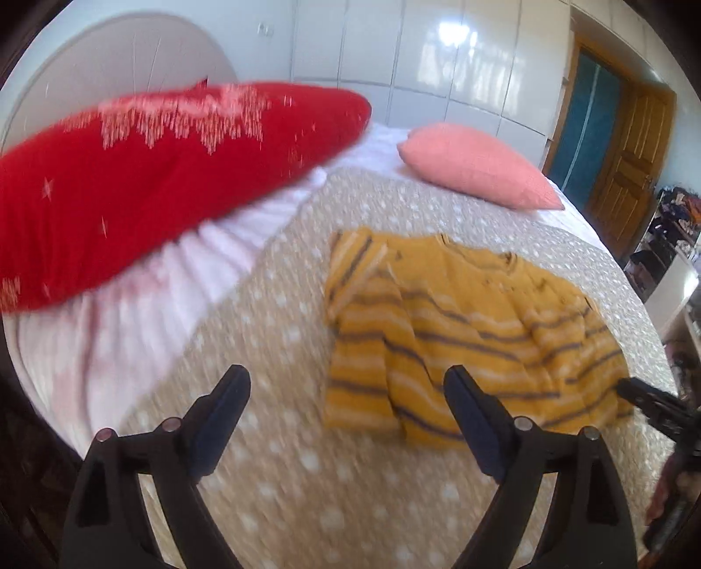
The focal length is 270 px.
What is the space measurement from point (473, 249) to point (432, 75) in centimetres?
179.0

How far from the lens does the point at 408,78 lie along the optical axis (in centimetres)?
140.6

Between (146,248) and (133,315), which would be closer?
(133,315)

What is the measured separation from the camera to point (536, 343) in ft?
0.678

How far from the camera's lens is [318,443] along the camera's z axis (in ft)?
0.561

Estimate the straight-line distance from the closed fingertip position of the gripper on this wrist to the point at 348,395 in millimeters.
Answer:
50

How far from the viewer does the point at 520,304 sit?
0.253 metres

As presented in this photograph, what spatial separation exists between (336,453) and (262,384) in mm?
79

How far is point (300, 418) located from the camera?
0.603 ft

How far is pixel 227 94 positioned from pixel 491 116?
6.192ft

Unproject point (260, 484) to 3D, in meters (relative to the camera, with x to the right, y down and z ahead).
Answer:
(-0.058, 0.128, 0.141)

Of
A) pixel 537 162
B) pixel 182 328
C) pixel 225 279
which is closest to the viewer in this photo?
pixel 182 328

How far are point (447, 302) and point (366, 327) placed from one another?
10.3 cm

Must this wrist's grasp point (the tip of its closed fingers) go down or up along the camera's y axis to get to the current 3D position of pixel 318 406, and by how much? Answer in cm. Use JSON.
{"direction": "down", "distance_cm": 5.1}

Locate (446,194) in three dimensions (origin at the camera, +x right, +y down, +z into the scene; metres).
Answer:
(0.205, -0.206, 0.504)

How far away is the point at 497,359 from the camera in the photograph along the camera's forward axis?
0.197 meters

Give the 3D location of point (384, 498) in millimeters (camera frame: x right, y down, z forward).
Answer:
(26, 141, 145)

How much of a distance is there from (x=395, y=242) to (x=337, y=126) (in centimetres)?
38.4

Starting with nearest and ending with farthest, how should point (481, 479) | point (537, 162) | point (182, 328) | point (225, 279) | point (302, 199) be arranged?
point (481, 479) → point (182, 328) → point (225, 279) → point (302, 199) → point (537, 162)

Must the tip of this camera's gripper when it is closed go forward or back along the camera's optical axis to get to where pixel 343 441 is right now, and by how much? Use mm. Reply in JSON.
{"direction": "forward", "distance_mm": 44}

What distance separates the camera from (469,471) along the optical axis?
0.526ft

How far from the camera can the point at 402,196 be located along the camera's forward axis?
0.453 meters

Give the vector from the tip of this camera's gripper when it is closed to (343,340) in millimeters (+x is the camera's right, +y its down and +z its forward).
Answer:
(-2, 0, 69)

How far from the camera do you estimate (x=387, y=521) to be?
131mm

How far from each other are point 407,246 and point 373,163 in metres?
0.406

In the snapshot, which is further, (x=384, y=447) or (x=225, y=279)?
(x=225, y=279)
